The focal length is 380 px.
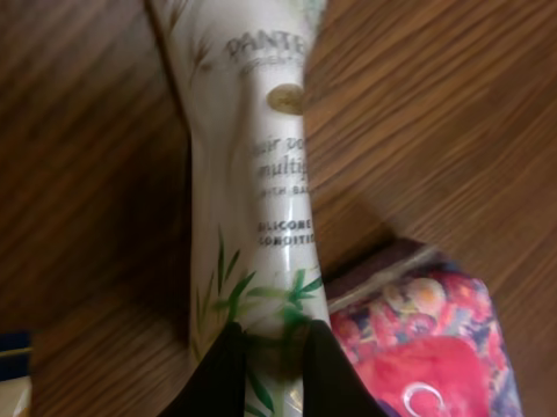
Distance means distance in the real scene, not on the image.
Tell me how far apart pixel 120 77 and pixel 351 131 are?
99 millimetres

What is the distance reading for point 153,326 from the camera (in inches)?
6.60

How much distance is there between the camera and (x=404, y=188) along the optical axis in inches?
7.61

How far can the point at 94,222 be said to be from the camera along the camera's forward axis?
0.146 meters

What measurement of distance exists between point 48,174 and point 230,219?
0.077m

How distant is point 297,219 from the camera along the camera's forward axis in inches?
3.92

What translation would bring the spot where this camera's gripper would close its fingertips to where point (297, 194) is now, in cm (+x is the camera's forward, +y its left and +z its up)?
(0.5, -0.9, 3.8)

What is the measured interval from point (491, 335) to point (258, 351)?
0.125 m

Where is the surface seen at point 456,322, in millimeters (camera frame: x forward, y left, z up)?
(161, -75, -48)

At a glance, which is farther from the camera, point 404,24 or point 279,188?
point 404,24

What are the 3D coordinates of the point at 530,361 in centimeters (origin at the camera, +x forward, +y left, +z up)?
(27.7, -18.3, -11.2)

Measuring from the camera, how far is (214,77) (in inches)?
4.57

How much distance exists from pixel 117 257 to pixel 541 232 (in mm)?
247

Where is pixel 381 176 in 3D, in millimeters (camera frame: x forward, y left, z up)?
(186, -50, 16)

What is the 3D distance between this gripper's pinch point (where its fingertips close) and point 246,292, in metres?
0.013

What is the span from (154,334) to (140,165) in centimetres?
7.8

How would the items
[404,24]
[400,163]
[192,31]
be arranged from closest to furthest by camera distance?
[192,31] < [404,24] < [400,163]

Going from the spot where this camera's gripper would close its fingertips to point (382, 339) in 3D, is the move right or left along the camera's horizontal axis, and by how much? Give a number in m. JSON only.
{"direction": "right", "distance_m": 0.046}

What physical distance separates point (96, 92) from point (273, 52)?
0.225ft

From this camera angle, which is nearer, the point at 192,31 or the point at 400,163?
the point at 192,31

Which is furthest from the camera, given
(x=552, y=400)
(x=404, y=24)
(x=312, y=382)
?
(x=552, y=400)

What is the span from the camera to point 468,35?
18.0cm

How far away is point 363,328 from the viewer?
15.6 cm

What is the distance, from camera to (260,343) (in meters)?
0.092

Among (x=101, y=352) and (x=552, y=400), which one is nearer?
(x=101, y=352)

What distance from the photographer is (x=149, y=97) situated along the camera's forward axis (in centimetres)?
14.0

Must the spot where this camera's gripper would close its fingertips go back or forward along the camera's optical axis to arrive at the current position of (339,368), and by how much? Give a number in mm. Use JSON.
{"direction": "back", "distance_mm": 26}
